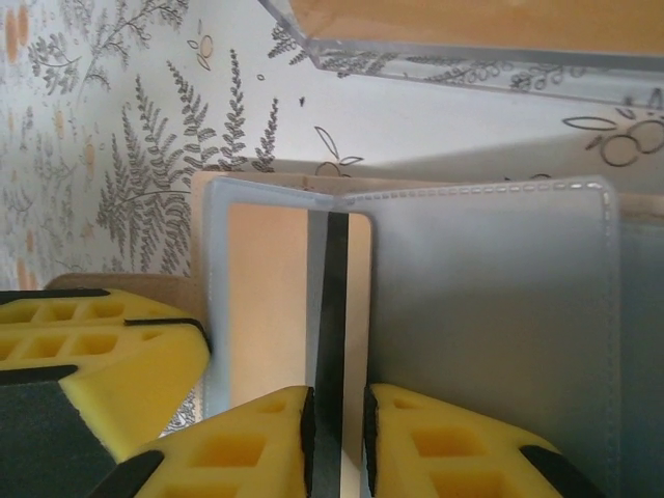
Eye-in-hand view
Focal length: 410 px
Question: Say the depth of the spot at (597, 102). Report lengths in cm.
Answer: 6.5 cm.

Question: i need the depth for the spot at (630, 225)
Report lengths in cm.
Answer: 6.4 cm.

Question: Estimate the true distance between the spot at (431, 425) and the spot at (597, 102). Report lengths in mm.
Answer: 61 mm.

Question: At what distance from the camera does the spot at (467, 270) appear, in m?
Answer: 0.078 m.

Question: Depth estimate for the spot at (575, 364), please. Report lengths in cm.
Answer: 6.8 cm.

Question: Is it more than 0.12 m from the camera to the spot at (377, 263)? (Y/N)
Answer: N.

